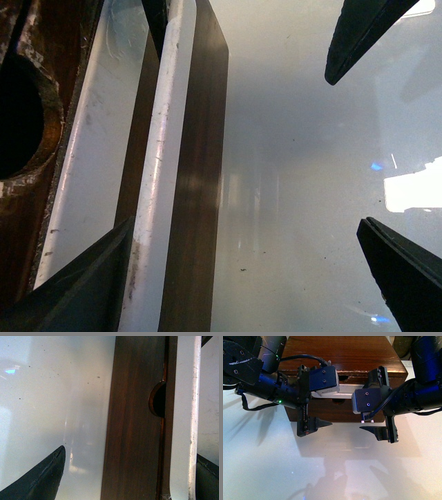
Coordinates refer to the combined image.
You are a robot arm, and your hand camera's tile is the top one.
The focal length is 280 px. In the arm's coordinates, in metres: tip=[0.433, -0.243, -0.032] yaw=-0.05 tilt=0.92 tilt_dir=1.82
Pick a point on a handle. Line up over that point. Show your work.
Handle: pixel (162, 174)
Where the gripper would land: (291, 251)
Offset right in the image ≈ -0.024 m
Offset up in the image ≈ 0.017 m
Image right, in the arm's axes = (cos(yaw), sin(yaw)) = (cos(-0.05), sin(-0.05)) = (0.999, -0.050)
Image up, in the arm's axes = (-sin(yaw), cos(yaw)) = (0.050, 0.999)
Move = offset right × image right + offset up × image up = -0.024 × (0.999, -0.050) + 0.017 × (0.050, 0.999) = (-0.023, 0.018) m
Target = tip + move = (0.433, -0.243) + (-0.023, 0.018) = (0.410, -0.225) m
Distance to move = √((-0.023)² + 0.018²) = 0.029 m
Already lined up (within 0.02 m)? 0.029 ≥ 0.02, so no
